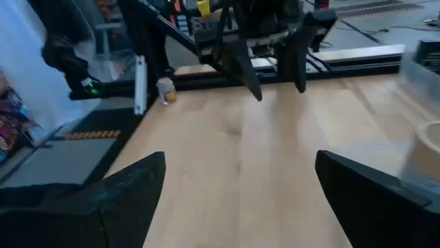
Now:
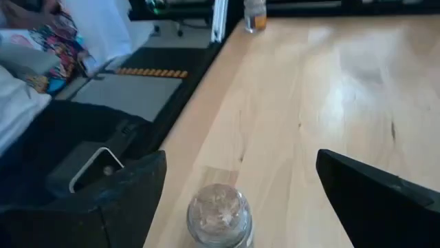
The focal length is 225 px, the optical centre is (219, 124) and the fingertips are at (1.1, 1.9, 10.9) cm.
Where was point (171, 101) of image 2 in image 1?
[103, 160]
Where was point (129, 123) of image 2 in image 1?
[58, 190]
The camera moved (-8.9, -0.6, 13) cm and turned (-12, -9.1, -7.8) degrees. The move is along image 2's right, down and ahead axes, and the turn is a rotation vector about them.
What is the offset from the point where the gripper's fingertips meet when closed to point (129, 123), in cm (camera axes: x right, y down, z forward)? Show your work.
Match in image 1: (58, 190)
Lens distortion: small, but the parallax is too slight for a reliable depth
Depth ≈ 22.8 cm
Right of the camera = (x − centre x) × depth ÷ focal length = (129 − 219) × 22.8 ÷ 225 = -9.1 cm
Down from the camera = (y − centre y) × depth ÷ focal length = (123 − 124) × 22.8 ÷ 225 = -0.1 cm
Offset = (right, down, depth) − fingertips = (-9.1, -0.1, 22.8) − (1.1, 1.9, 10.9) = (-10.2, -2.0, 11.9) cm
Would the fingertips close on that exact spot? no
